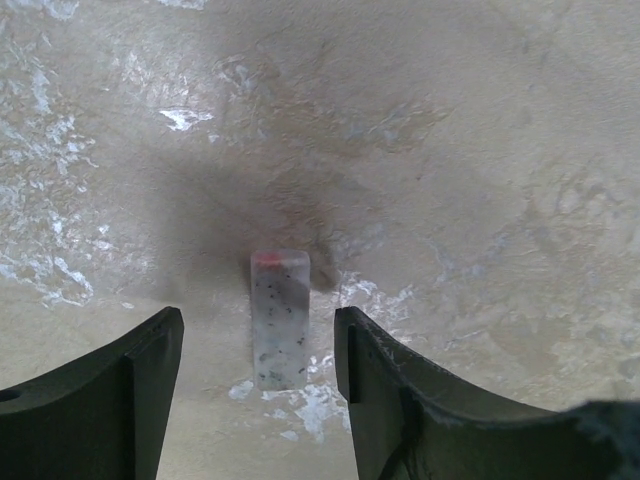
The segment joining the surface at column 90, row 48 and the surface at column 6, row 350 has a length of 11.4 centimeters.
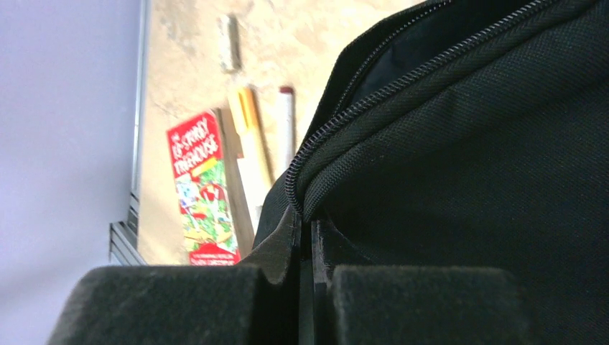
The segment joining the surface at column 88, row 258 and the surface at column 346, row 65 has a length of 68.9 centimeters.
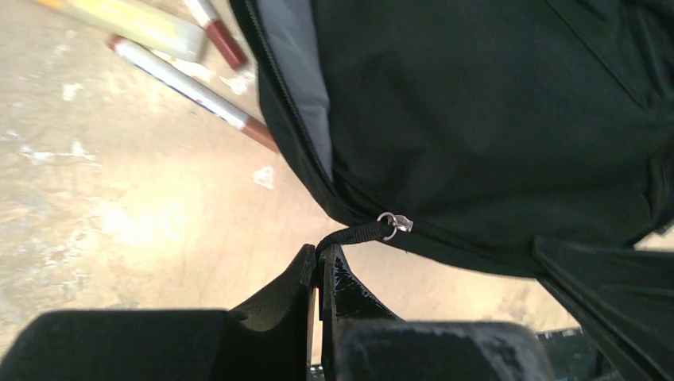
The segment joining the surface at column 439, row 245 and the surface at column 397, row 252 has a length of 4.4 centimeters.
